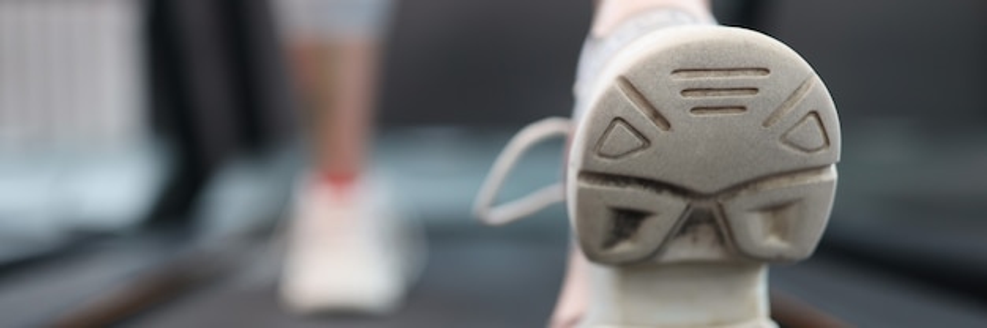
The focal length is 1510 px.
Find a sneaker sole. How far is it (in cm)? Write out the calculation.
Position in the image: (705, 147)
Endpoints: (566, 172), (838, 125)
Size in pixels = sqrt((838 - 566)**2 + (172 - 125)**2) = 276 px
Real size ~ 9.5 cm
Distance = focal length * real size / size in pixels = 1510 * 9.5 / 276 = 52.0 cm
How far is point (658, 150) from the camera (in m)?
0.519
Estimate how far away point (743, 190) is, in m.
0.532
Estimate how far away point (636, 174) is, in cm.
52.2
